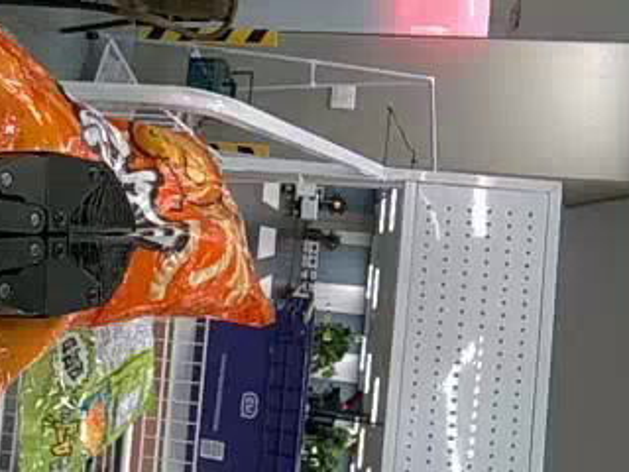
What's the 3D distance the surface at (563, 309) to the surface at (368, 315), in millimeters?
5533mm

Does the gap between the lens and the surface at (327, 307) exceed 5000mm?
yes

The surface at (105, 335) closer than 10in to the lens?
no

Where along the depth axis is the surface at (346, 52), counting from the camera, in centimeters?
222.6cm

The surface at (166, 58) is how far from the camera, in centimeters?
221.7cm

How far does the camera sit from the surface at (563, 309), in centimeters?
288.6cm

